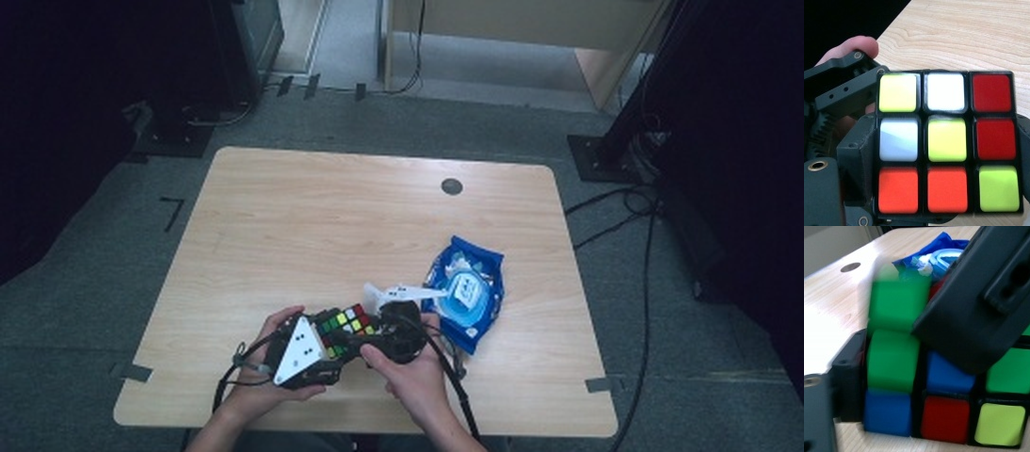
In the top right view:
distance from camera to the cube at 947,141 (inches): 3
